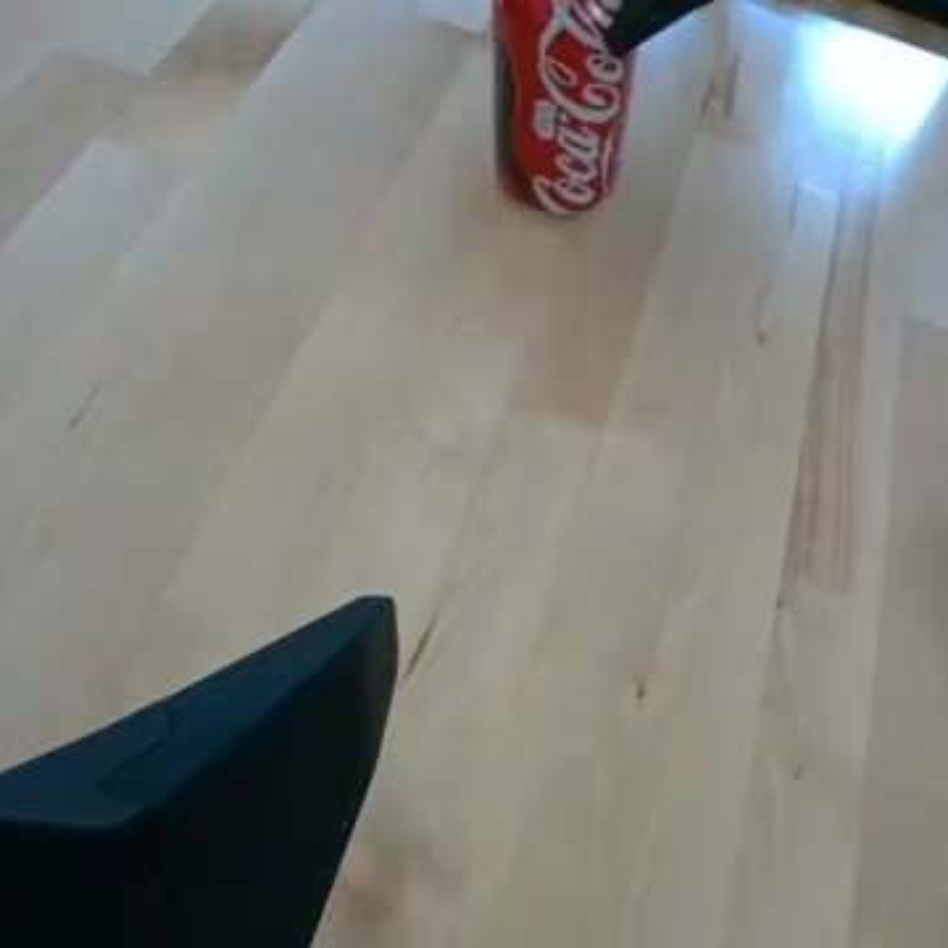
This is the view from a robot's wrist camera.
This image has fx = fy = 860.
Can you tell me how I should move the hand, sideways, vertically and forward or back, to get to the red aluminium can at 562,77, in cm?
2.7 cm to the left, then 9.7 cm up, then 33.7 cm forward.
